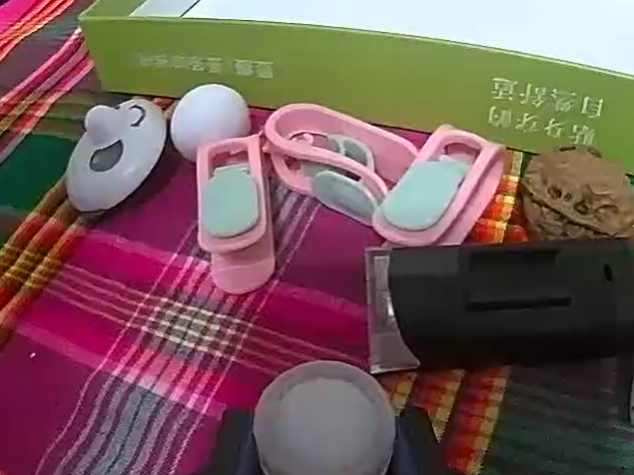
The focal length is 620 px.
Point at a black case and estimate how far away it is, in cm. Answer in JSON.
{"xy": [506, 302], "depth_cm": 12.5}
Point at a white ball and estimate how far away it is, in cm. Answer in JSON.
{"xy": [211, 119], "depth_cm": 17.9}
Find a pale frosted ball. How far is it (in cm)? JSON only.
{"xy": [323, 435], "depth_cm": 11.3}
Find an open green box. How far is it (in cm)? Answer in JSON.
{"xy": [373, 74], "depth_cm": 18.1}
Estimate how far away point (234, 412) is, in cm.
11.6
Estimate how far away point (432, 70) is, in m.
0.17
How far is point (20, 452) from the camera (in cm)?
13.5
